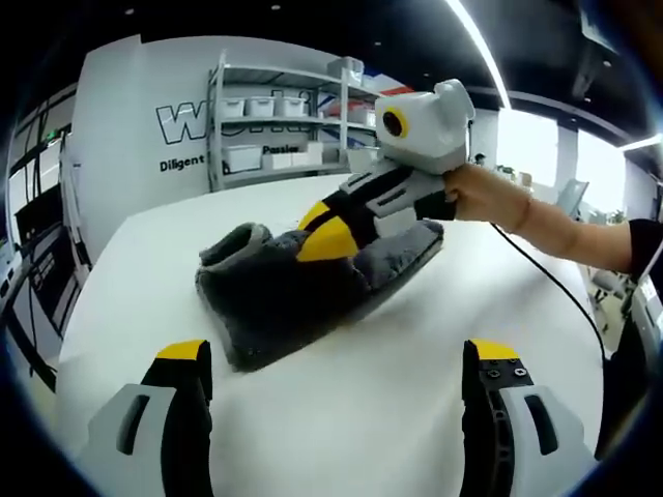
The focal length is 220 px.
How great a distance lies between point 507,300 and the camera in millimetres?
214

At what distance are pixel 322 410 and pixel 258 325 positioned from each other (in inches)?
3.44

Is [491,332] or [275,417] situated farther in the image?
[491,332]

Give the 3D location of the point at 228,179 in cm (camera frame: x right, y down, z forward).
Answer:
(-101.0, -65.2, 183.1)

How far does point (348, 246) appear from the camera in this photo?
0.17m

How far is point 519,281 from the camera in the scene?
0.819 feet

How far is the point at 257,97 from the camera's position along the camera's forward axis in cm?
173.6

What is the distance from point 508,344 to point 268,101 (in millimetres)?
2482

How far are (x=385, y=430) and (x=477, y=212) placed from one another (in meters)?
0.21

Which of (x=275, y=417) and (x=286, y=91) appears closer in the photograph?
(x=275, y=417)

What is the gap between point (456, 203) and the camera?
0.20 m

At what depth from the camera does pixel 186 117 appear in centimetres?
167.1

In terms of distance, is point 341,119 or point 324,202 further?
point 341,119

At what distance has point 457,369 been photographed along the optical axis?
0.14 m

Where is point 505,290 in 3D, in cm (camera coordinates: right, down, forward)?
(23.3, 5.7, 23.3)

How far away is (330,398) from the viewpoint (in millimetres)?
128

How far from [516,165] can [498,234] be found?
5.68 meters

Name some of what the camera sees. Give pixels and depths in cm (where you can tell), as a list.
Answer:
- white table (394, 414): 11.3 cm
- grey fluffy towel (281, 295)
- black cable (553, 279)
